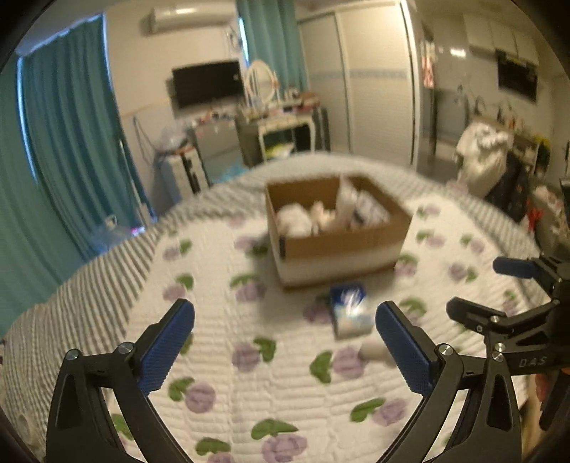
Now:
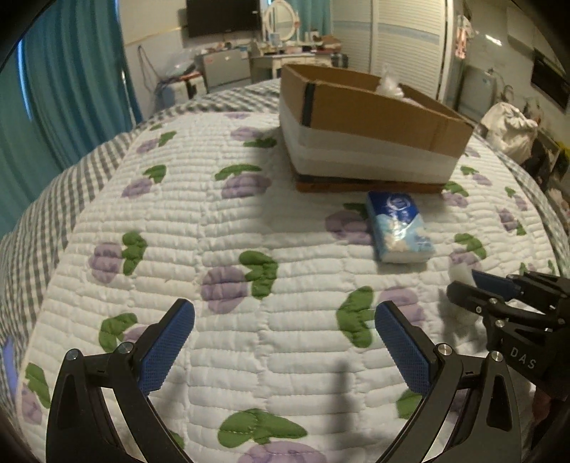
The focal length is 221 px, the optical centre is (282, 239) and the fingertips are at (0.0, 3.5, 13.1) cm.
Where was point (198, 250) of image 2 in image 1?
[227, 337]
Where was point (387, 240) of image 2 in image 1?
[339, 322]
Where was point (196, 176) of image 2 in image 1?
[216, 284]
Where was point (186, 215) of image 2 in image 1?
[216, 314]
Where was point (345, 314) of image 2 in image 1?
[314, 367]
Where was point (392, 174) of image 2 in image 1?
[347, 270]
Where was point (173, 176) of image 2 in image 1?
[200, 285]
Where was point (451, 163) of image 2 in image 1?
[396, 246]
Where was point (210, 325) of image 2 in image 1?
[240, 379]
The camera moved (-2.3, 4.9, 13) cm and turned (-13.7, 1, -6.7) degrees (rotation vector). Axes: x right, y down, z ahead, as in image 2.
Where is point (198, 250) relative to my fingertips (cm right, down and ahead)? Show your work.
Match in image 1: (227, 337)
Lens distortion: too large to triangulate
Depth ≈ 18.4 cm
Right of the camera ≈ -7.4 cm
Down from the camera ≈ 1.0 cm
Offset = (right, down, depth) - fingertips = (-7.4, 1.0, 18.4) - (0.0, 3.5, 13.1) = (-7.4, -2.5, 5.3) cm
Between the fingers? no
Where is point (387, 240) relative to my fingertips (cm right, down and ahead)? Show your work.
Match in image 1: (339, 322)
Lens distortion: small
Without the rotation = (339, 322) rotated by (13.7, -1, 6.7) degrees = (325, 271)
Shift in x = 325 - 387 = -62 px
Pixels from centre = 325 - 282 = 43 px
Depth = (focal length × move right - pixels from centre × move ahead) / shift = (221 × (-2.3) - 43 × 13) / (-62) = (-508.3 - 559) / (-62) = -1067.3 / (-62) = 17.2 cm
Right of the camera ≈ 8.9 cm
Down from the camera ≈ 0.1 cm
Offset = (right, down, depth) - fingertips = (8.9, 0.1, 17.2) - (0.0, 3.5, 13.1) = (8.9, -3.4, 4.1) cm
Between the fingers? no
